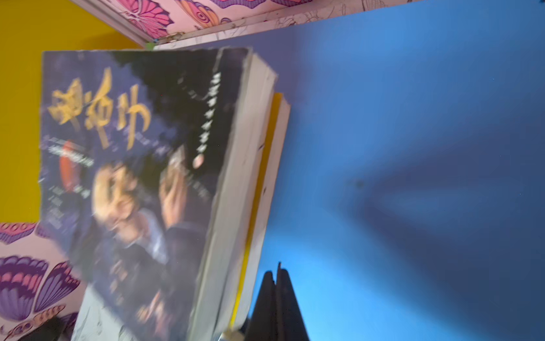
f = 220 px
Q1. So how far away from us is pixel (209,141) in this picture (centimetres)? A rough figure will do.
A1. Depth: 10 centimetres.

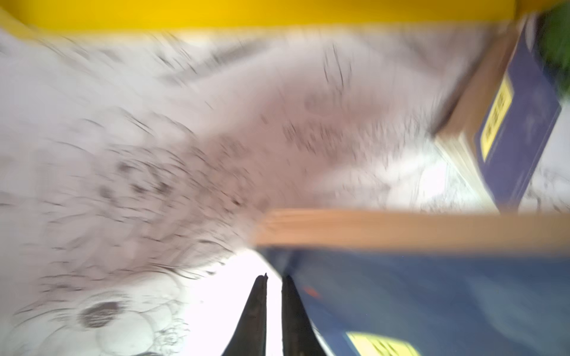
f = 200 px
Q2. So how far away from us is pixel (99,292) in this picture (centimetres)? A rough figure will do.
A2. Depth: 13 centimetres.

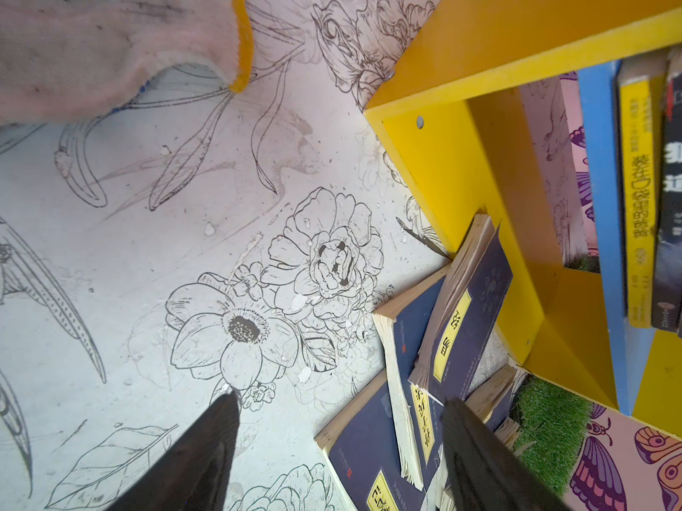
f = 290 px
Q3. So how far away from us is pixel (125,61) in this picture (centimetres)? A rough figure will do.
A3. Depth: 13 centimetres.

